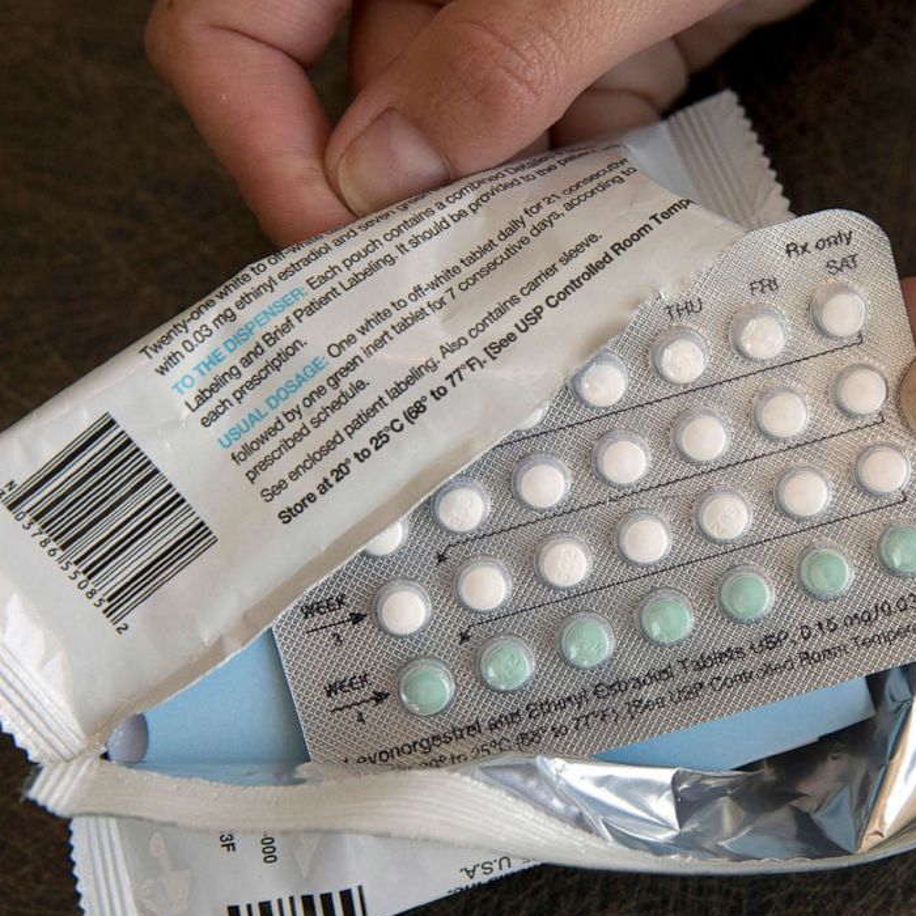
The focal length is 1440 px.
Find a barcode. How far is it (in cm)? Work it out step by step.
Position in the image: (110, 518)
Edges: (52, 458), (170, 579)
Size in pixels = √((170 - 52)² + (579 - 458)²) = 169 px
Actual size ≈ 1.8 cm
Distance from the camera = focal length · actual size / size in pixels = 1440 · 1.8 / 169 = 15.3 cm
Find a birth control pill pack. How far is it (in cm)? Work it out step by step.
Position in the image: (662, 530)
Edges: (306, 739), (914, 357)
Size in pixels = √((914 - 306)² + (739 - 357)²) = 718 px
Actual size ≈ 8.3 cm
Distance from the camera = focal length · actual size / size in pixels = 1440 · 8.3 / 718 = 16.6 cm
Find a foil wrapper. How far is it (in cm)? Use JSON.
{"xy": [682, 819], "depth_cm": 17.4}
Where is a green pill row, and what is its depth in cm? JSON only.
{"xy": [660, 618], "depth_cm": 16.6}
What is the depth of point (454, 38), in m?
0.165
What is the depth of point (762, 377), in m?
0.169
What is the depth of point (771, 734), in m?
0.174
